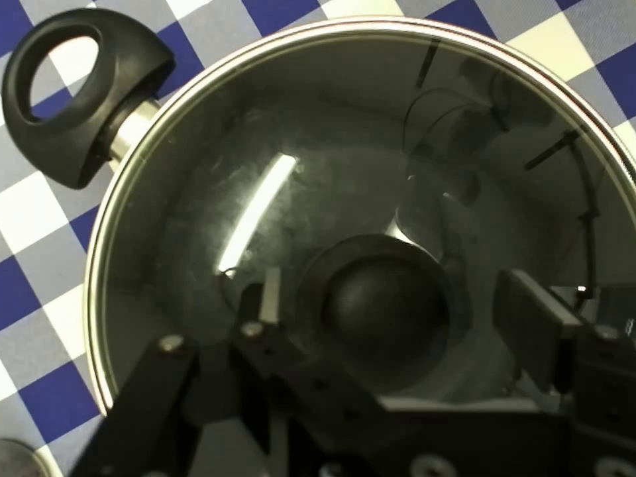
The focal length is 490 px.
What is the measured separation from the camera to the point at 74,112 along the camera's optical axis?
8.33 inches

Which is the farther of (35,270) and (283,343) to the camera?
(35,270)

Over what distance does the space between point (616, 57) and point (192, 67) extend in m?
0.274

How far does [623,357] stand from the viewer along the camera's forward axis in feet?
0.371

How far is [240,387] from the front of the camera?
0.114m

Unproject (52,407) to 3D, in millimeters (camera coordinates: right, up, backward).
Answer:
(-176, -112, -317)

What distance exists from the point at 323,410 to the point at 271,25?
293 millimetres

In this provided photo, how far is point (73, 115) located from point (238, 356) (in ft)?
0.509

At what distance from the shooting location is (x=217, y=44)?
0.321m

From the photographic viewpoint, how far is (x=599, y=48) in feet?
1.049

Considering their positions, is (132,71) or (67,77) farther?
(67,77)

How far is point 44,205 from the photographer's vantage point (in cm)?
31.9

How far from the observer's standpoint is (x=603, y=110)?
31.9 centimetres

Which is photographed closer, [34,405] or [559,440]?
[559,440]

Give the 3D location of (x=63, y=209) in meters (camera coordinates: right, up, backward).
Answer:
(-0.170, 0.020, -0.319)

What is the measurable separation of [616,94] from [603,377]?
283mm

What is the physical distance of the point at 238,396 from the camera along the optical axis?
11.4cm
